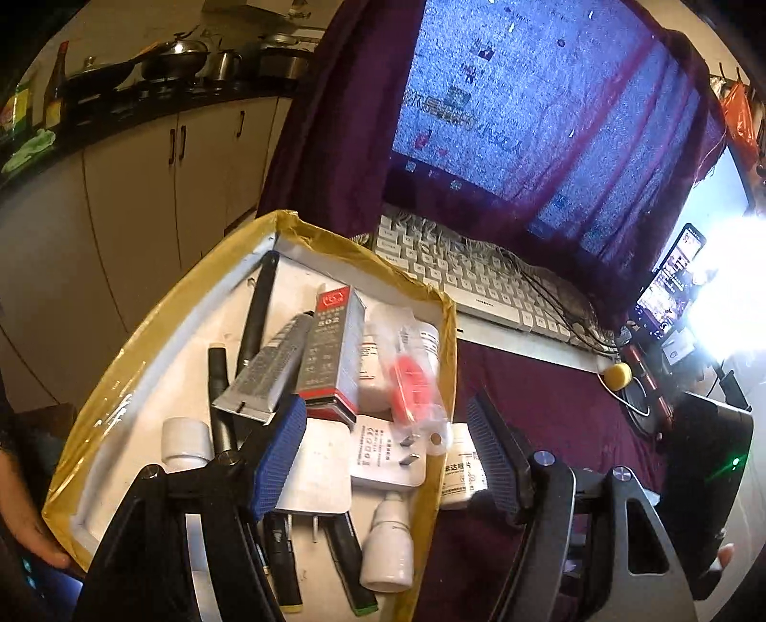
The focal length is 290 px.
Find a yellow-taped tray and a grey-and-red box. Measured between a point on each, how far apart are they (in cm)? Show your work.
Yellow-taped tray: pixel (144, 364), depth ≈ 12.7 cm
Grey-and-red box: pixel (333, 349), depth ≈ 16.4 cm
Difference across the image ≈ 11.2 cm
Depth difference = 16.4 − 12.7 = 3.7 cm
Distance = √(difference across the image² + depth difference²) = √(11.2² + 3.7²) = 11.8 cm
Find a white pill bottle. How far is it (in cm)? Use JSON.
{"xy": [460, 474], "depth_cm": 15.8}
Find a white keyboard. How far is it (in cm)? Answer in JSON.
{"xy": [469, 278], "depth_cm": 32.1}
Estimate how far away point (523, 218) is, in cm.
32.7
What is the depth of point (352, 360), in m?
0.172
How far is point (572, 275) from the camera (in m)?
0.385
